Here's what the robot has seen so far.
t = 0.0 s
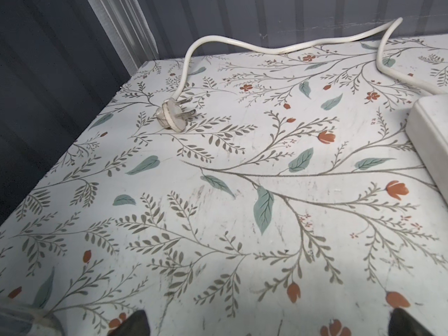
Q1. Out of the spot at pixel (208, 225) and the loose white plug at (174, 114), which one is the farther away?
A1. The loose white plug at (174, 114)

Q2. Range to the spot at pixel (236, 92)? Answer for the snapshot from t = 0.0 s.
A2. 29.8cm

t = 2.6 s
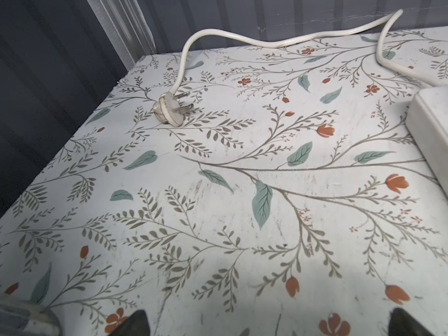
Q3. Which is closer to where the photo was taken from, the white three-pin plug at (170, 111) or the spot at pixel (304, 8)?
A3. The white three-pin plug at (170, 111)

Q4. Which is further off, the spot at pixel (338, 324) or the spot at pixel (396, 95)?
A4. The spot at pixel (396, 95)

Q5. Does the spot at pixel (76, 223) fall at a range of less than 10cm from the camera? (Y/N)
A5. N

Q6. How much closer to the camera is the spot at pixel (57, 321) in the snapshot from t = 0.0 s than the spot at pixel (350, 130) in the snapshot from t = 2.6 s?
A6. 3.1cm

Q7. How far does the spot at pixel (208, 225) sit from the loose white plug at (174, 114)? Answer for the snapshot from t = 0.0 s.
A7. 12.3cm

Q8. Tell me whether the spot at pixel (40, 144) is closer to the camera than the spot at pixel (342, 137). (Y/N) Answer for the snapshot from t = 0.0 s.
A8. N

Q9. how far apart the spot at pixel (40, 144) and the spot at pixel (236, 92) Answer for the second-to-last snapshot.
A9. 23.3cm

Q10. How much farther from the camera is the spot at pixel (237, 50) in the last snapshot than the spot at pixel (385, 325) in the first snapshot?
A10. 24.7cm

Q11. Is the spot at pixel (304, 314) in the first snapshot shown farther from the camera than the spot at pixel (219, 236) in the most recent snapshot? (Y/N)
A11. N

